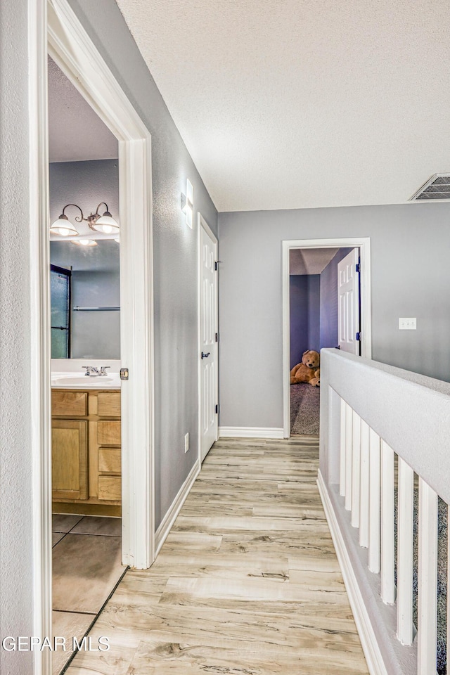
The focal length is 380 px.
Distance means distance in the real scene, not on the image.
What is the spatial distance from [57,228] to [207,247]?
1257 millimetres

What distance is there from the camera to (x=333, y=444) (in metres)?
2.18

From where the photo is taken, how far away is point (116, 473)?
2.15 meters

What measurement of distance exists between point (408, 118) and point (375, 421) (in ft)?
6.54

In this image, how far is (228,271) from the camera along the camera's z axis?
13.0 feet

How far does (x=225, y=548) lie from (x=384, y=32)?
2.48 meters

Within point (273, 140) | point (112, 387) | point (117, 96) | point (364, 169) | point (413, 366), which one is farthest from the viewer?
point (413, 366)

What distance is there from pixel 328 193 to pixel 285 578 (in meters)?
3.03

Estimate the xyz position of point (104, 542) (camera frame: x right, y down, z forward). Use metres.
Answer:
(-0.63, 1.08, 2.00)

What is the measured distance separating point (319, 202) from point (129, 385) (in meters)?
2.81

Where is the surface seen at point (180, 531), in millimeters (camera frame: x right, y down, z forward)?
(-247, 1074, 2111)

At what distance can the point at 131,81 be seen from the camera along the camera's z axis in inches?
64.0

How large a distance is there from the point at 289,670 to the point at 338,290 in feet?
13.9

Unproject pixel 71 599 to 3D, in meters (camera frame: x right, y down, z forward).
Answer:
(-0.63, 1.08, 1.57)

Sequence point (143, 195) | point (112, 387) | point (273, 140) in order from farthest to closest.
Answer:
1. point (273, 140)
2. point (112, 387)
3. point (143, 195)

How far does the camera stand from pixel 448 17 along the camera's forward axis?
1.54 meters

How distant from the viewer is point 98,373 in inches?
102

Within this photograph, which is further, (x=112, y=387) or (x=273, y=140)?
(x=273, y=140)

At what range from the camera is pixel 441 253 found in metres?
3.69

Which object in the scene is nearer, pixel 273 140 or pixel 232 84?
pixel 232 84

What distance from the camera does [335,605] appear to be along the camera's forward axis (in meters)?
1.54

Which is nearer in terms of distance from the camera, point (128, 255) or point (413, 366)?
point (128, 255)

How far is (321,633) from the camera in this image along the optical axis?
140cm
